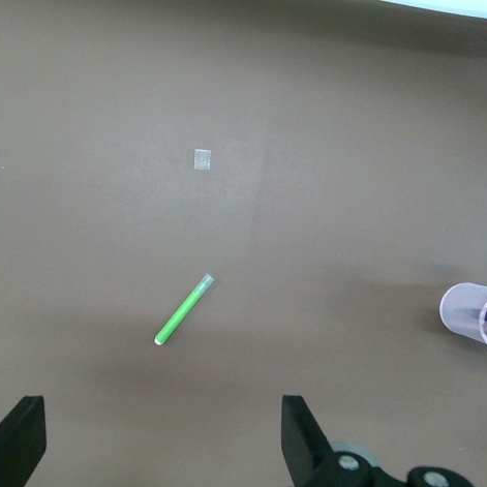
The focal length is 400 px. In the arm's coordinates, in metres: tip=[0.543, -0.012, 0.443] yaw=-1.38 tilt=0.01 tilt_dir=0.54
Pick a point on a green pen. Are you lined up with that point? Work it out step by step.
Green pen: pixel (208, 279)
Spot straight below the gripper: (184, 271)
Gap right in the image ≈ 0.035 m
Gap up in the image ≈ -0.013 m
Image right, in the arm's axes = (cos(yaw), sin(yaw)) = (cos(-1.38), sin(-1.38)) = (0.190, -0.982)
Image up, in the arm's axes = (-sin(yaw), cos(yaw)) = (0.982, 0.190)
Move = gap right × image right + gap up × image up = 0.035 × (0.190, -0.982) + (-0.013) × (0.982, 0.190) = (-0.006, -0.037) m
Goal = tip + move = (0.543, -0.012) + (-0.006, -0.037) = (0.537, -0.049) m
Length of the move = √((-0.006)² + (-0.037)²) = 0.037 m
Lined up (within 0.02 m)? 0.037 ≥ 0.02, so no
